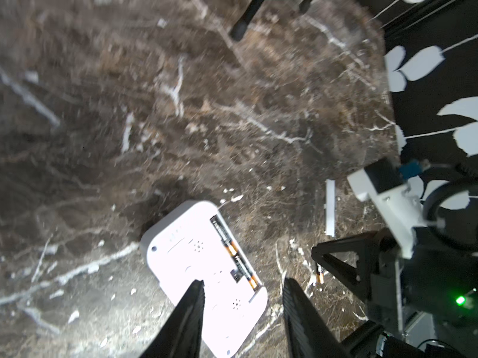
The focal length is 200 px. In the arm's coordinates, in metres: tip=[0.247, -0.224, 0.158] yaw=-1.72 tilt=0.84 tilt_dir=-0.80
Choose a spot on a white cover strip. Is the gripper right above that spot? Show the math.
White cover strip: at (329, 207)
Spot straight below the gripper: (177, 251)
Gap right in the image ~ 0.292 m
Gap up in the image ~ 0.035 m
Image right, in the arm's axes = (cos(yaw), sin(yaw)) = (cos(-1.72), sin(-1.72)) = (-0.149, -0.989)
Image up, in the arm's axes = (-sin(yaw), cos(yaw)) = (0.989, -0.149)
Move = gap right * image right + gap up * image up = 0.292 * (-0.149, -0.989) + 0.035 * (0.989, -0.149) = (-0.009, -0.294) m
New position = tip + move = (0.247, -0.224) + (-0.009, -0.294) = (0.238, -0.518) m
Distance to move = sqrt((-0.009)**2 + (-0.294)**2) = 0.294 m
Lined up (within 0.02 m)? 0.294 >= 0.02, so no
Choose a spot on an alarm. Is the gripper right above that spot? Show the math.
Alarm: at (195, 257)
Spot straight below the gripper: (177, 251)
Gap right in the image ~ 0.017 m
Gap up in the image ~ -0.007 m
Image right, in the arm's axes = (cos(yaw), sin(yaw)) = (cos(-1.72), sin(-1.72)) = (-0.149, -0.989)
Image up, in the arm's axes = (-sin(yaw), cos(yaw)) = (0.989, -0.149)
Move = gap right * image right + gap up * image up = 0.017 * (-0.149, -0.989) + (-0.007) * (0.989, -0.149) = (-0.009, -0.016) m
New position = tip + move = (0.247, -0.224) + (-0.009, -0.016) = (0.238, -0.240) m
Distance to move = sqrt((-0.009)**2 + (-0.016)**2) = 0.018 m
Lined up (within 0.02 m)? 0.018 < 0.02, so yes
